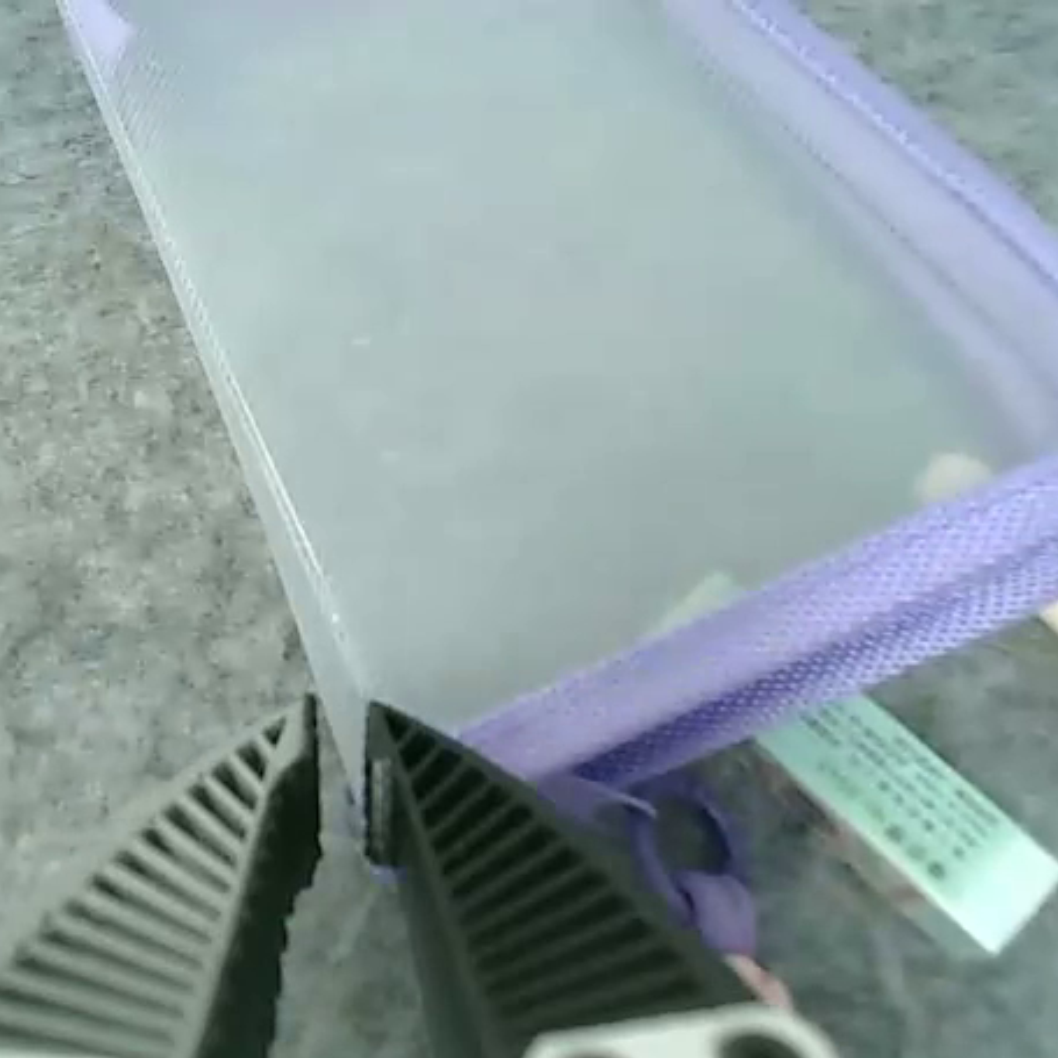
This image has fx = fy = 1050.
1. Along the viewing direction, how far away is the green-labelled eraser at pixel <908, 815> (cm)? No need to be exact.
The camera sees the green-labelled eraser at pixel <908, 815> at a depth of 14 centimetres.
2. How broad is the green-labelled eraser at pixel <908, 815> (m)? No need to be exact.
The breadth of the green-labelled eraser at pixel <908, 815> is about 0.02 metres.
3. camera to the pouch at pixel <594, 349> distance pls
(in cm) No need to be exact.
Along the camera's viewing axis, the pouch at pixel <594, 349> is 19 centimetres out.
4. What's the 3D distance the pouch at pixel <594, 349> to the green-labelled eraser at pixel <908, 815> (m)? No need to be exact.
The distance separating the pouch at pixel <594, 349> and the green-labelled eraser at pixel <908, 815> is roughly 0.10 metres.
